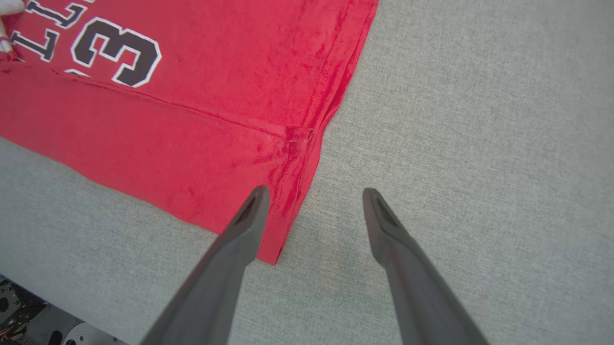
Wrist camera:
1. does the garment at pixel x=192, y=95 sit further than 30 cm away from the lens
No.
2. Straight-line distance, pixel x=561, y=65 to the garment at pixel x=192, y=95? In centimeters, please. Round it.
About 30 cm.
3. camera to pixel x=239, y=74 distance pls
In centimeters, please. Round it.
About 18 cm.
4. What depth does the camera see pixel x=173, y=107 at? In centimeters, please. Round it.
About 18 cm.
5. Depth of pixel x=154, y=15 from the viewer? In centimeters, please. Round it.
About 19 cm.
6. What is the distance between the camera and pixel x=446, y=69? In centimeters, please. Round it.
About 18 cm.
